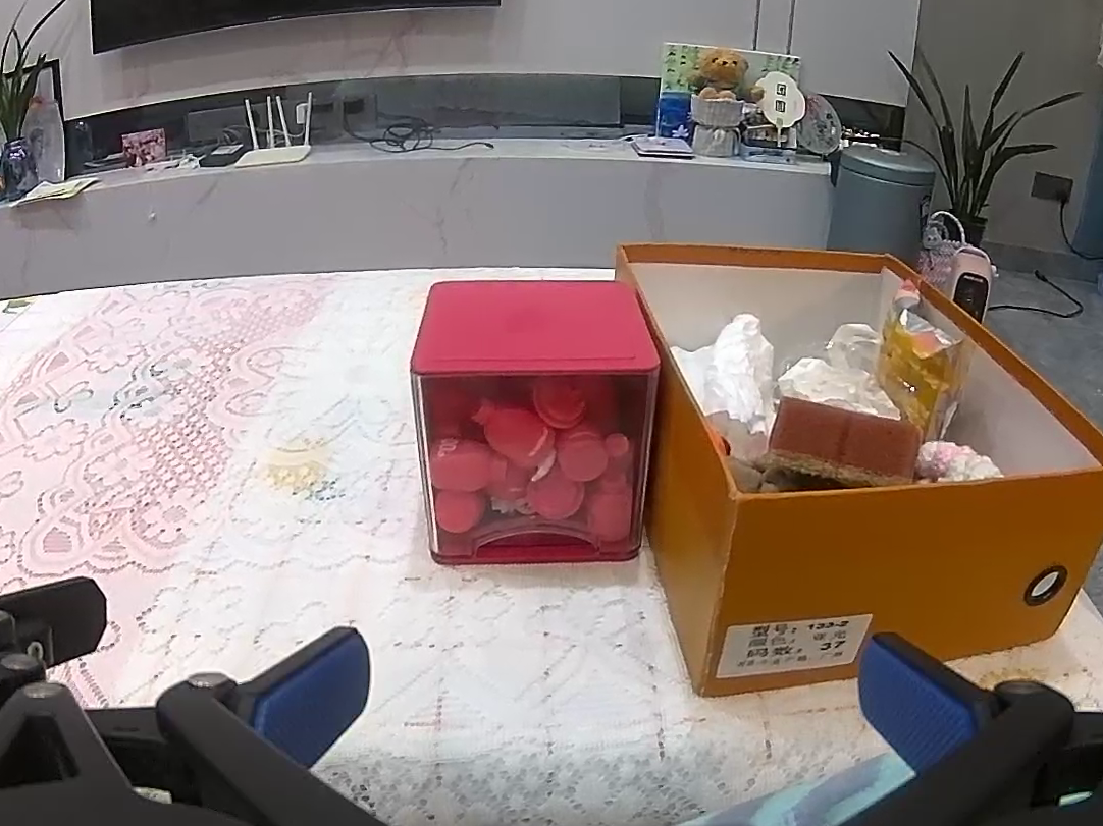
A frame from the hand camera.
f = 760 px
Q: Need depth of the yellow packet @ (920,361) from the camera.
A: 41.3 centimeters
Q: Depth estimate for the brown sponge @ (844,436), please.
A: 32.4 centimeters
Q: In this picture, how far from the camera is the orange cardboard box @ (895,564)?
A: 29.6 centimeters
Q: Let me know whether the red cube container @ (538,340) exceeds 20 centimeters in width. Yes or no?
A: no
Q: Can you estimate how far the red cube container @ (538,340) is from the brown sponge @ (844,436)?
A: 14.8 centimeters
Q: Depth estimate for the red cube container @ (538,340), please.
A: 35.8 centimeters
